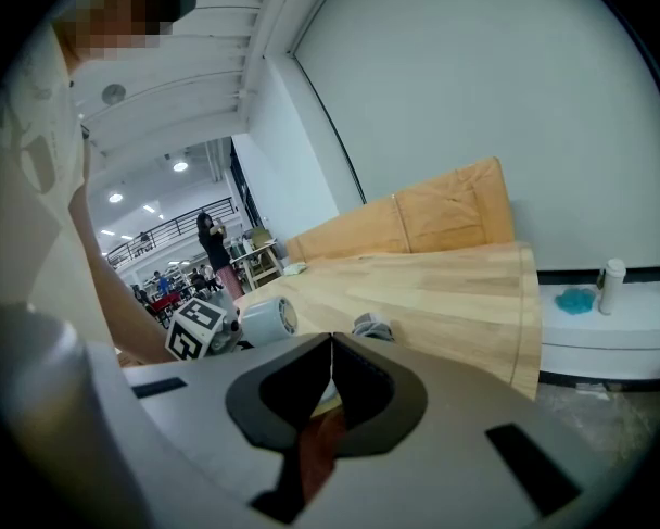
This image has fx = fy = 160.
How far off is the spot at pixel <379, 251> from whoever took this picture?
Its depth is about 84.6 cm.
Determine whether the spot at pixel <377, 175> or the spot at pixel <441, 242> is closer to the camera.
Pretty sure it's the spot at pixel <441, 242>.
Please report the distance between the lens and the spot at pixel <287, 163>.
I'd estimate 130.2 cm.
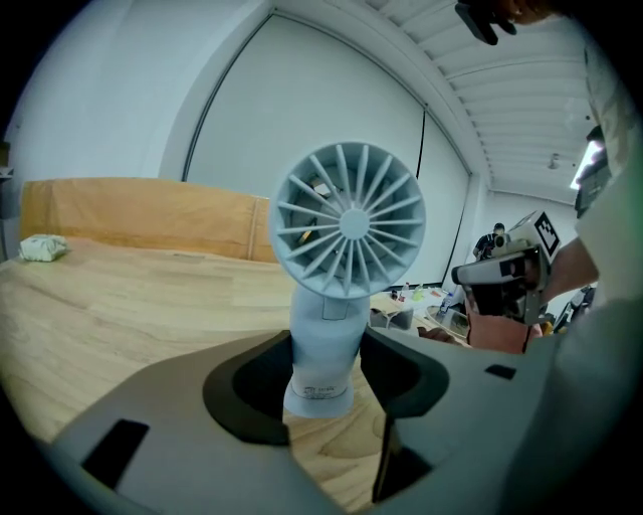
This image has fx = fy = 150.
How far off is the spot at pixel <431, 181> from whoever took this picture?
Its depth is about 143.6 cm.
Determine whether the spot at pixel <361, 281> or the spot at pixel <448, 160> is closer to the camera.
Pretty sure it's the spot at pixel <361, 281>.
Please report the distance between the lens and the spot at pixel <229, 199>.
I'd estimate 52.6 cm.
